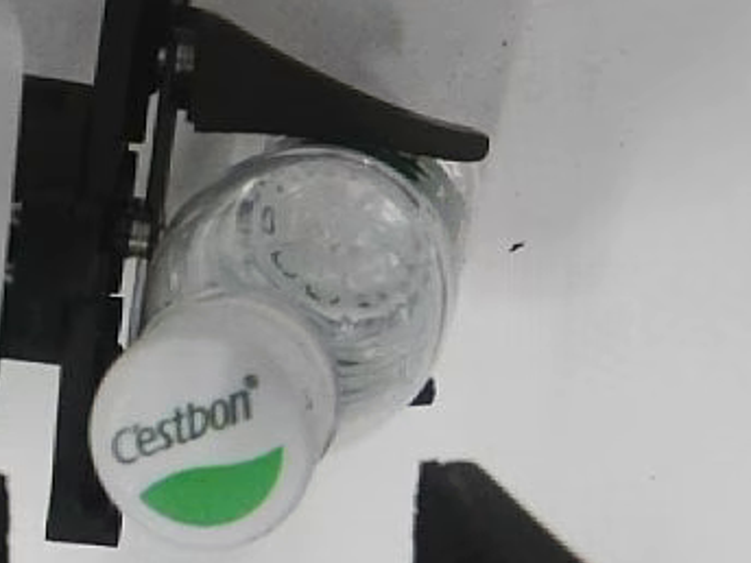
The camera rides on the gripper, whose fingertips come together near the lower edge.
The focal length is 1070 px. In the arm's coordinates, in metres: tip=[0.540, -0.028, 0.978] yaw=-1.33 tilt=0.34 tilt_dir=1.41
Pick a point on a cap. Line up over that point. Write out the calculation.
Cap: pixel (201, 439)
Spot straight below the gripper: (261, 467)
Gap right in the image: about -0.009 m
Gap up in the image: about 0.003 m
Image right, in the arm's axes = (cos(yaw), sin(yaw)) = (cos(-1.33), sin(-1.33)) = (0.238, -0.971)
Image up, in the arm's axes = (-sin(yaw), cos(yaw)) = (0.971, 0.238)
Move = gap right * image right + gap up * image up = -0.009 * (0.238, -0.971) + 0.003 * (0.971, 0.238) = (0.001, 0.009) m
Goal = tip + move = (0.540, -0.028) + (0.001, 0.009) = (0.541, -0.019) m
Length of the move = sqrt(0.001^2 + 0.009^2) = 0.009 m
Lined up already (within 0.02 m)? 0.009 < 0.02, so yes
